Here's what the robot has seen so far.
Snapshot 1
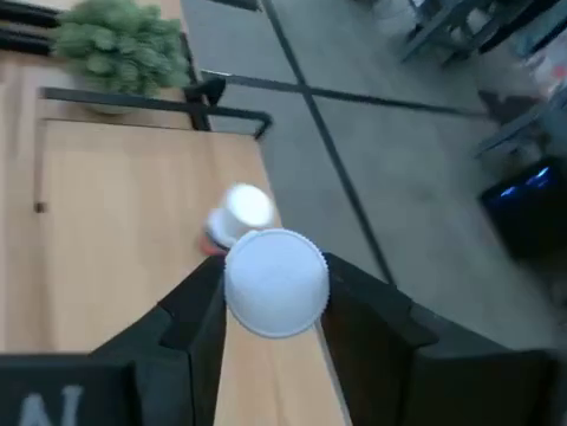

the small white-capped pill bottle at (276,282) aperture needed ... 0.026 m
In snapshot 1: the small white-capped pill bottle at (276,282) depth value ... 0.092 m
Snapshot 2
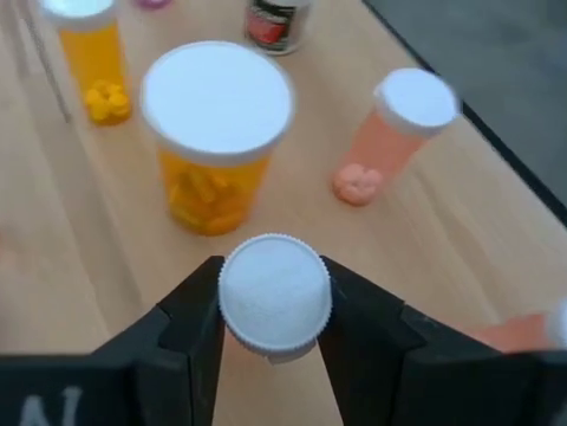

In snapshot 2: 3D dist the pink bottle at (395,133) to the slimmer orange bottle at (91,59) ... 0.118 m
